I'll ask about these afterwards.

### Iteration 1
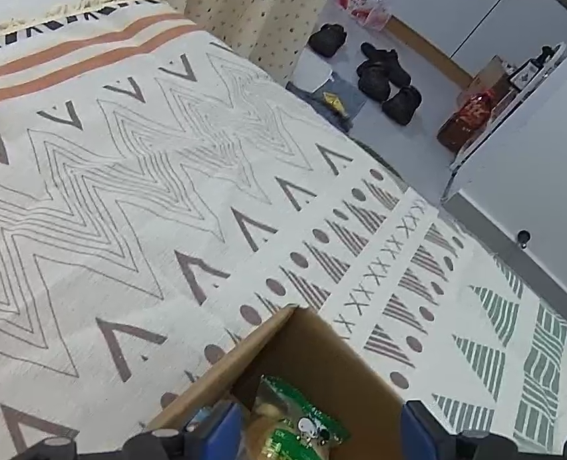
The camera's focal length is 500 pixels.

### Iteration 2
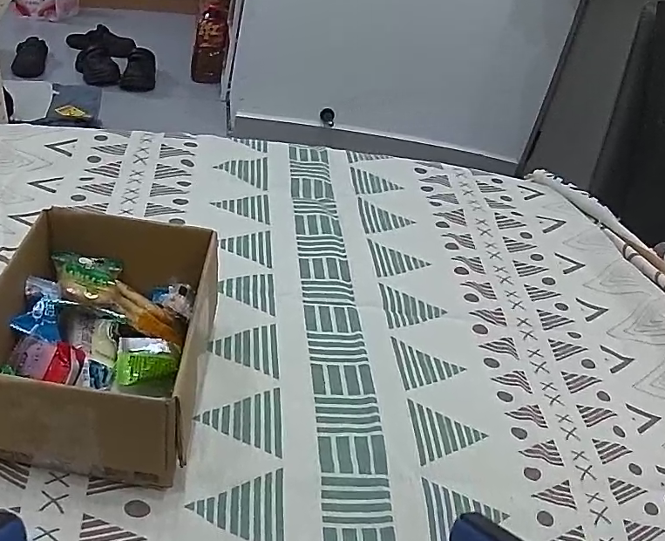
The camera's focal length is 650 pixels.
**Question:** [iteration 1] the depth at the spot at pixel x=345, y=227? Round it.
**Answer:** Depth: 47 cm.

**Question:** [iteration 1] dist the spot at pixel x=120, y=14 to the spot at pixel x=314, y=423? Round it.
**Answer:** It comes to 50 cm.

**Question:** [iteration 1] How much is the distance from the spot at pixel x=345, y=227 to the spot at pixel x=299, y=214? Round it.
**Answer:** That's roughly 5 cm.

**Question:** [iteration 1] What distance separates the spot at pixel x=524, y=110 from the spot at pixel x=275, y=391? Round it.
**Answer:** 145 cm or so.

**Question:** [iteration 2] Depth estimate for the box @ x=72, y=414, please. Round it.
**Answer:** I'd say 36 cm.

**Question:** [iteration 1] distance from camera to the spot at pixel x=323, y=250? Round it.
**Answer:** Its depth is about 43 cm.

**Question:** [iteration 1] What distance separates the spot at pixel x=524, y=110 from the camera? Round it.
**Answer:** The camera is 138 cm from the spot at pixel x=524, y=110.

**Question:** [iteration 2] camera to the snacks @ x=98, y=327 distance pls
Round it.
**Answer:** It's about 48 cm away.

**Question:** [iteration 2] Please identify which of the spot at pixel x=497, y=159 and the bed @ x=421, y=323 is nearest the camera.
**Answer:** The bed @ x=421, y=323 is nearer.

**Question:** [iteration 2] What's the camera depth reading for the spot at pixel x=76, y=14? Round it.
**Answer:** 247 cm or so.

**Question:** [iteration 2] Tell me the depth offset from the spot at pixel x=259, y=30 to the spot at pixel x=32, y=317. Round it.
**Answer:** -126 cm.

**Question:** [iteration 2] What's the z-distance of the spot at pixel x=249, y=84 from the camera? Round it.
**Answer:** Close to 181 cm.

